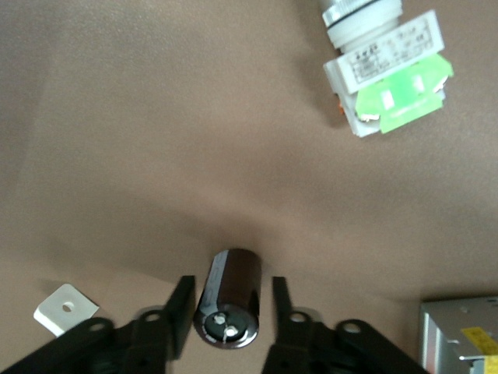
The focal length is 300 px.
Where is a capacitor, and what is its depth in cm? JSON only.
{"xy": [227, 313], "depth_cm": 12.5}
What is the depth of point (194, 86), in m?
0.142
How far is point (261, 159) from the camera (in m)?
0.152
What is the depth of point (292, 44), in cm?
13.4
